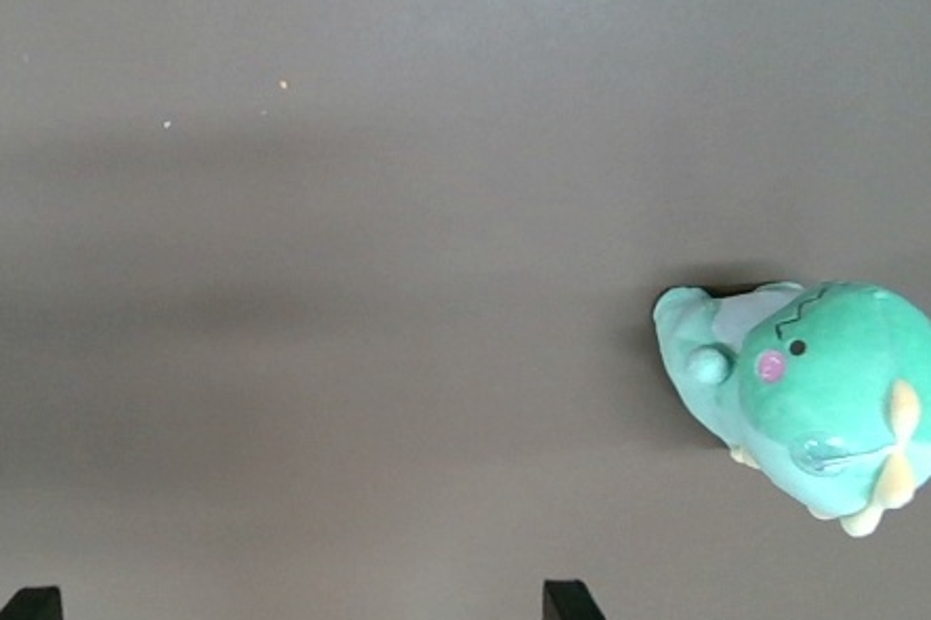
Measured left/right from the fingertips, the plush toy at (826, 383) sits 24.6cm to the right.
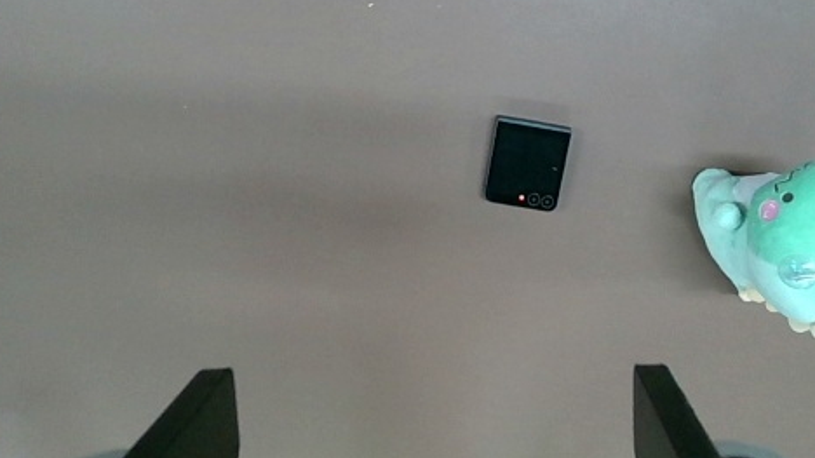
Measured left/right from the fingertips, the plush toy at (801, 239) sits 24.9cm to the right.
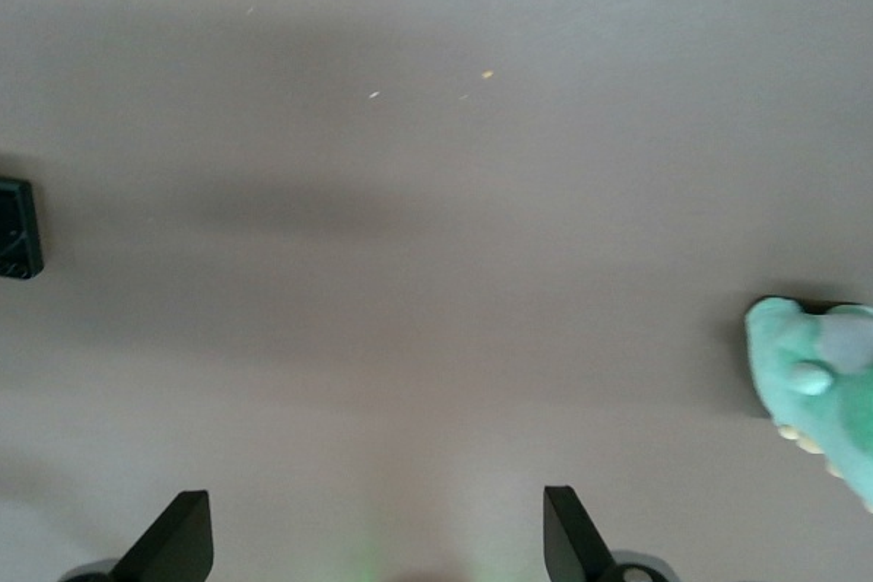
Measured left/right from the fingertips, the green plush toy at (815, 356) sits 30.1cm to the right.
